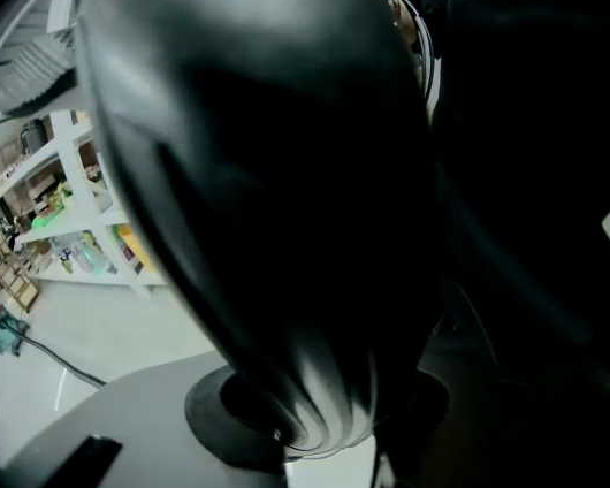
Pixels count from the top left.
Work out how far the surface at (177, 315) is from the camera's viewpoint. Use cm. Leave out the unit.
88.0

How far back from the lens is the surface at (188, 338) (cm)? Leave out the unit.
78.6

In this picture, how far from the camera is the surface at (172, 359) (cm)? Leave out the unit.
68.2

From this vantage point, how far off is the surface at (193, 338) (cm)? Leave out the unit.
79.2

The surface at (193, 338) to the surface at (188, 338), how far (cm)? Leave out the unit.
3.5

